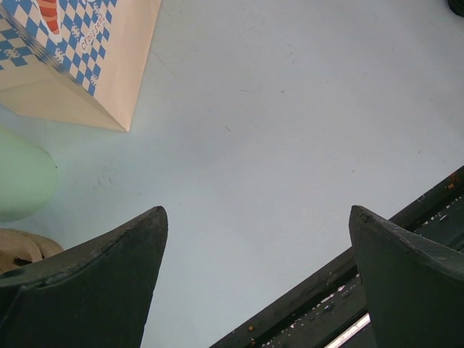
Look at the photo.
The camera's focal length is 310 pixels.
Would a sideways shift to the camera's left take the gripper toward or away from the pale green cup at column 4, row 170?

toward

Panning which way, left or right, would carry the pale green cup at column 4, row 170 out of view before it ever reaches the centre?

right

